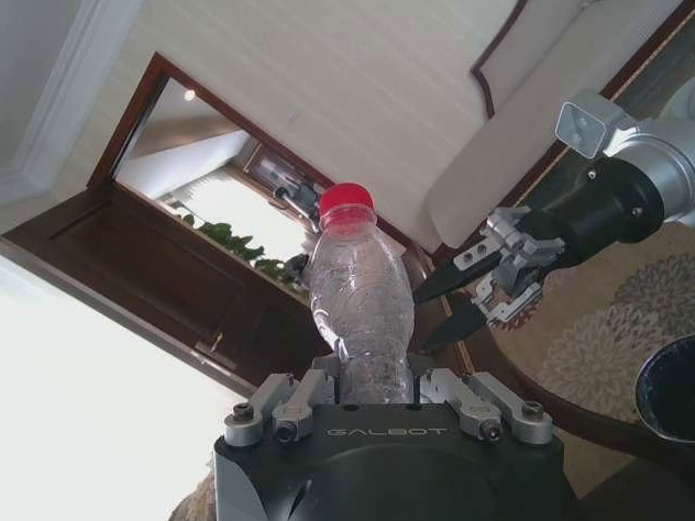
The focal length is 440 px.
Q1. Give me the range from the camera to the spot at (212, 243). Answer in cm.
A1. 274.1 centimeters

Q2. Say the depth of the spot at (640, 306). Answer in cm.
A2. 131.9 centimeters

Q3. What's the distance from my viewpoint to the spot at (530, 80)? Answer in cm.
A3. 228.4 centimeters

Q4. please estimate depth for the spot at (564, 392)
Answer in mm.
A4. 1372 millimeters

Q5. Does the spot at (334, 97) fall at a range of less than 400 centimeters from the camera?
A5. yes

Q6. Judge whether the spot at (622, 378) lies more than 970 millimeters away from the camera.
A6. yes

